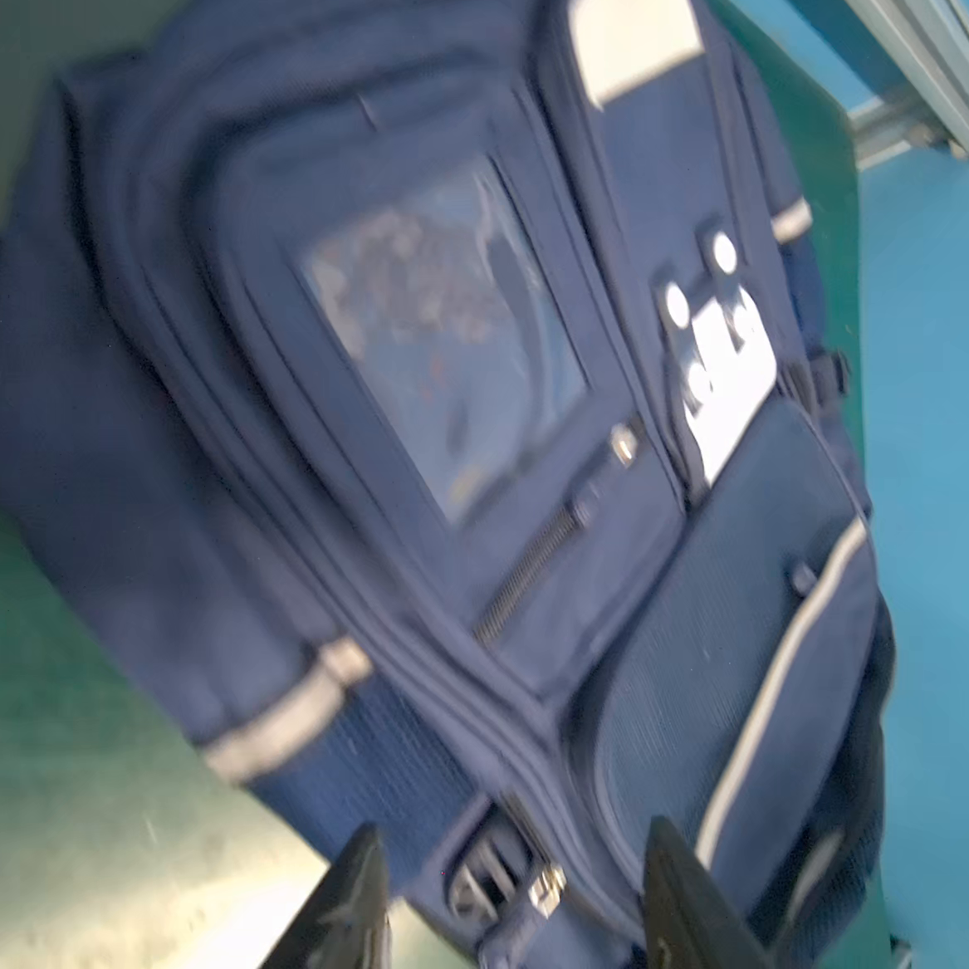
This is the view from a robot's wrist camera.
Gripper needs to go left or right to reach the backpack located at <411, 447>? Left for the backpack located at <411, 447>.
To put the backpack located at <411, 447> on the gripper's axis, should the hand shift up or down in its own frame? It's up.
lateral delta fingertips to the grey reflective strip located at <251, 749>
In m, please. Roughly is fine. It's 0.06m to the left.
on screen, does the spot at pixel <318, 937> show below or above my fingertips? In the image, the spot at pixel <318, 937> is below the fingertips.
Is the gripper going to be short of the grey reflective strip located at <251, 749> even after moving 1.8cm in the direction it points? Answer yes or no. Yes.
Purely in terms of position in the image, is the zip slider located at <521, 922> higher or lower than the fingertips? The zip slider located at <521, 922> is lower in the image.
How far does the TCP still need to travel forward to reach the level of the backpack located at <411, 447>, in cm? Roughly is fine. Roughly 8cm.
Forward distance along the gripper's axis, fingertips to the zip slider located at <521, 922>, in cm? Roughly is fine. About 4cm, forward only.
